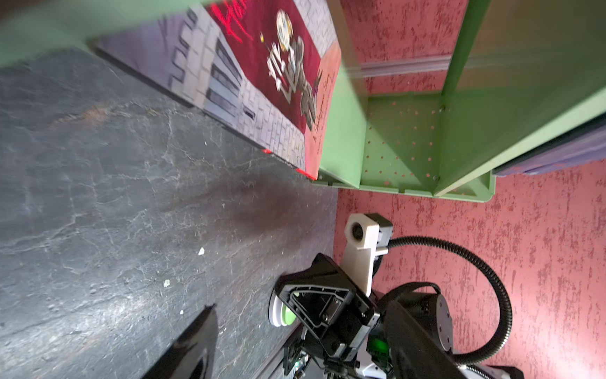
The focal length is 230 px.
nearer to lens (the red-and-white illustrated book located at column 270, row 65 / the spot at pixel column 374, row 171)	red-and-white illustrated book located at column 270, row 65
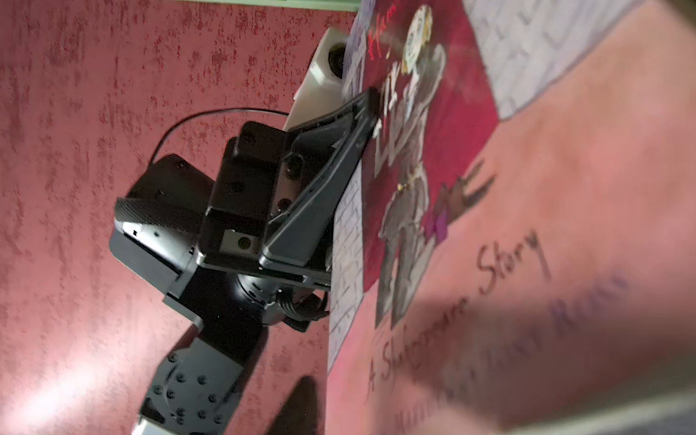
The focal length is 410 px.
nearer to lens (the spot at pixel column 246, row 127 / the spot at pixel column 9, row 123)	spot at pixel column 246, row 127
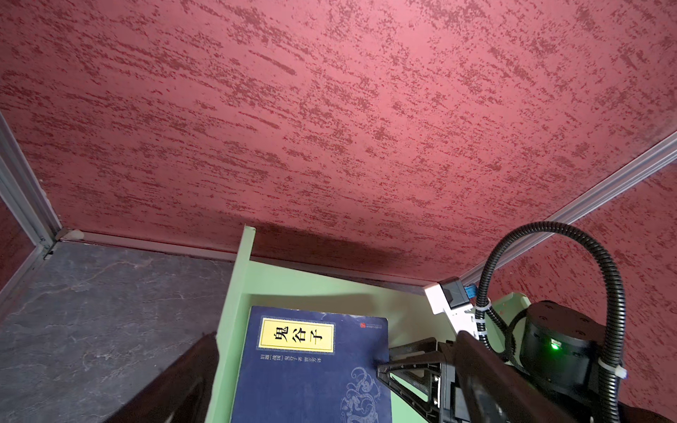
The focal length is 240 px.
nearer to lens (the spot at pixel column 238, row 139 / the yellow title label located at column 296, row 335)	yellow title label located at column 296, row 335
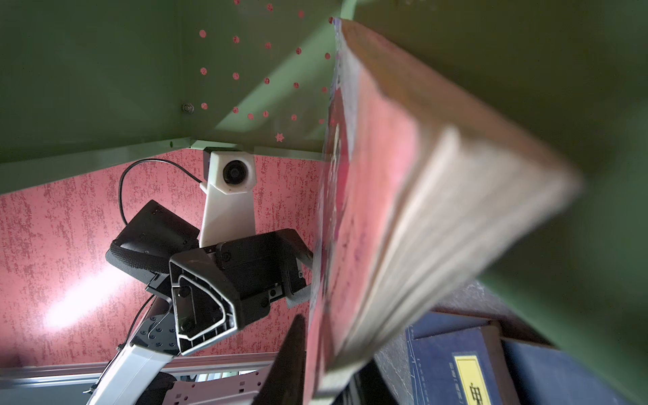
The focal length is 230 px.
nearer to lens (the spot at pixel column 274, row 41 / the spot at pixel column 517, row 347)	spot at pixel column 517, row 347
